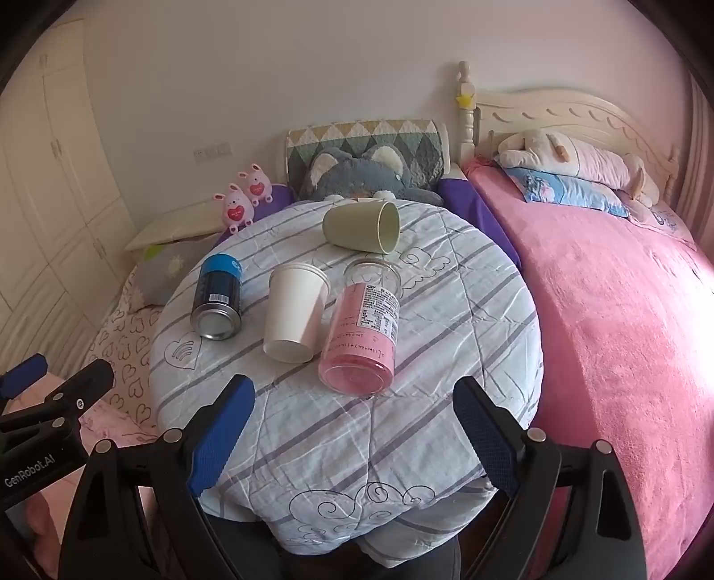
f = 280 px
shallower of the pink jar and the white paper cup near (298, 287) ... The pink jar
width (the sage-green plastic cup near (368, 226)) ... 7.2 cm
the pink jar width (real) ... 6.3 cm
